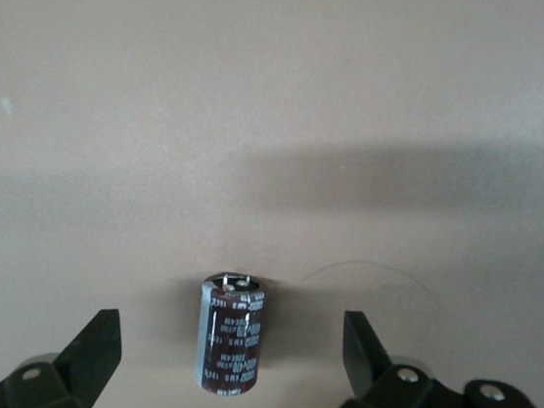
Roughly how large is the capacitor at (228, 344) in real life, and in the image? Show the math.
Physical size ≈ 5.3 cm
Opposite edges: (224, 395), (235, 273)
Size in the image = √((235 − 224)² + (395 − 273)²) = 122 px
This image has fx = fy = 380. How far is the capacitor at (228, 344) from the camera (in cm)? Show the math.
Distance = focal length × physical size ÷ size in the image = 380 × 5.3 ÷ 122 = 16.5 cm
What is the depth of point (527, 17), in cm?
16.2
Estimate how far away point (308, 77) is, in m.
0.18
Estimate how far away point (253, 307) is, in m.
0.16
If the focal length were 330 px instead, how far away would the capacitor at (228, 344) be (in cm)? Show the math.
Distance = focal length × physical size ÷ size in the image = 330 × 5.3 ÷ 122 = 14.3 cm
